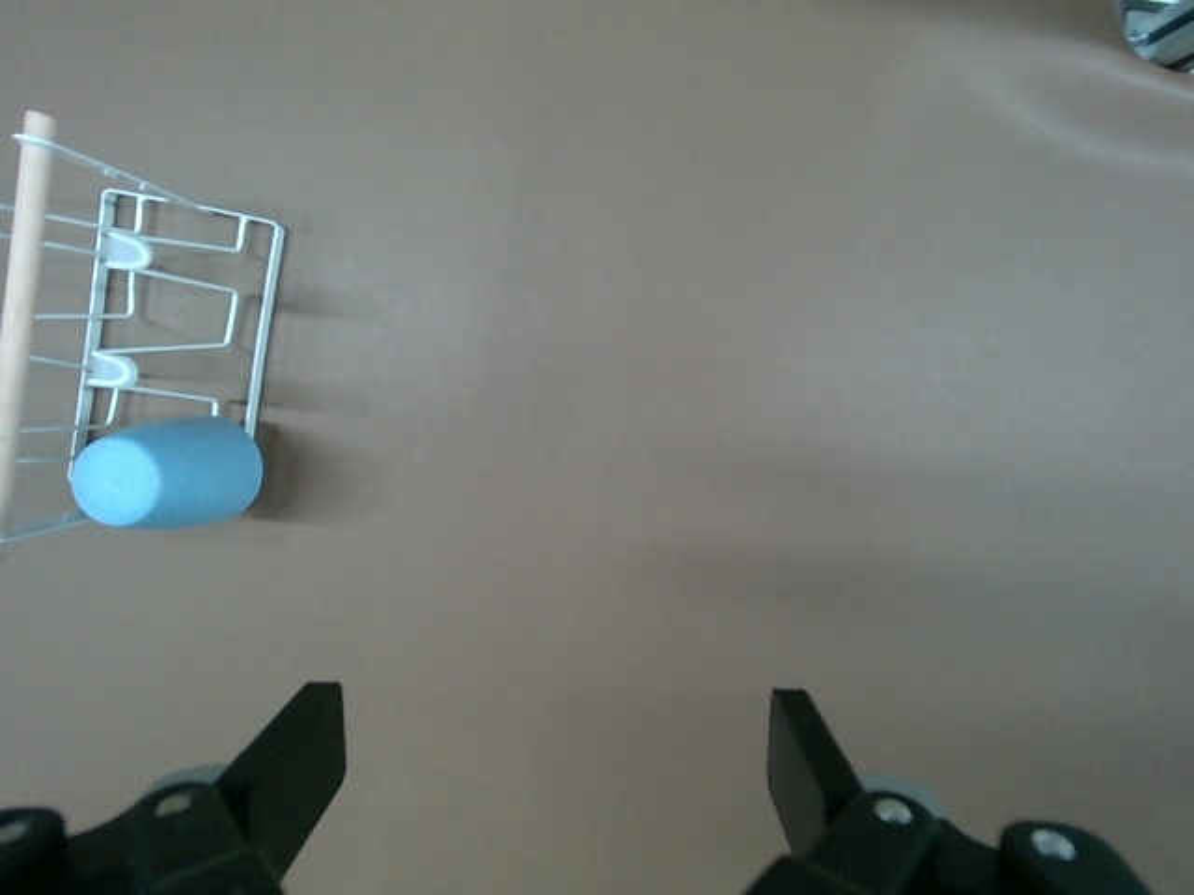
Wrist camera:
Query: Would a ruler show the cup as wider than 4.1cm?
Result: yes
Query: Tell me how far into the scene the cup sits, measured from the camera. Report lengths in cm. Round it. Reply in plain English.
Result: 43cm from the camera.
